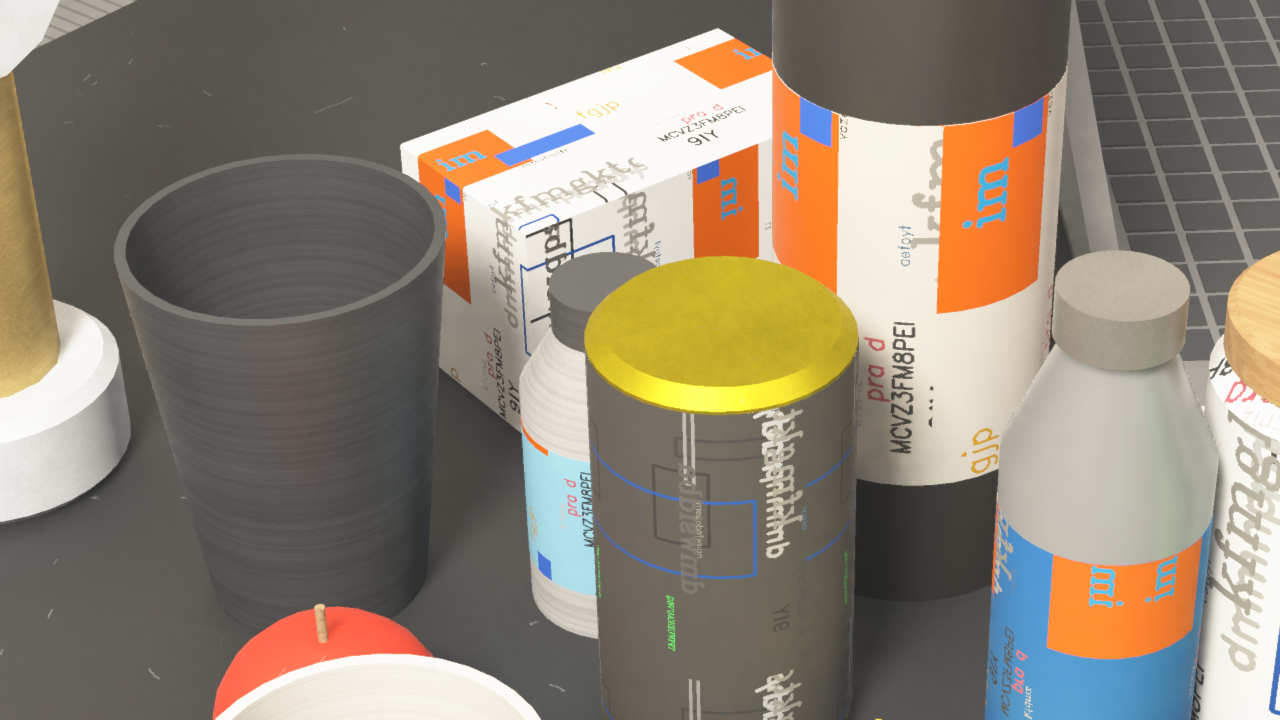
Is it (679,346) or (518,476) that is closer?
(679,346)

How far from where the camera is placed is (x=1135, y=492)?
61.5cm

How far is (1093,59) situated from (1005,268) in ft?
1.018

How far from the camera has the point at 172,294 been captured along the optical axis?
739mm

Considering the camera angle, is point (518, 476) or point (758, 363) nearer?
point (758, 363)

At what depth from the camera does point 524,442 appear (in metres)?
0.730

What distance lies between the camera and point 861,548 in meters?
0.749

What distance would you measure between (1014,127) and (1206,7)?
1.229ft

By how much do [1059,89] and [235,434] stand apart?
0.228 m

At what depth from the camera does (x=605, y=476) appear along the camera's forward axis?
65.9 centimetres

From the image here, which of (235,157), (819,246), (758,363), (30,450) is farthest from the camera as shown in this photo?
(235,157)

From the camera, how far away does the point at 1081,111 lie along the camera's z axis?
2.463 feet

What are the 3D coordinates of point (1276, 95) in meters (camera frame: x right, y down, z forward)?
(0.226, -0.094, 0.965)

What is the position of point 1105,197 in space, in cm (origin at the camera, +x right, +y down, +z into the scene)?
(13.1, -4.6, 76.6)

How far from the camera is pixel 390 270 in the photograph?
749 mm

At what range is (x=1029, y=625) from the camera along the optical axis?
64.4 centimetres

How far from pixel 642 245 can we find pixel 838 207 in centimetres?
12.7
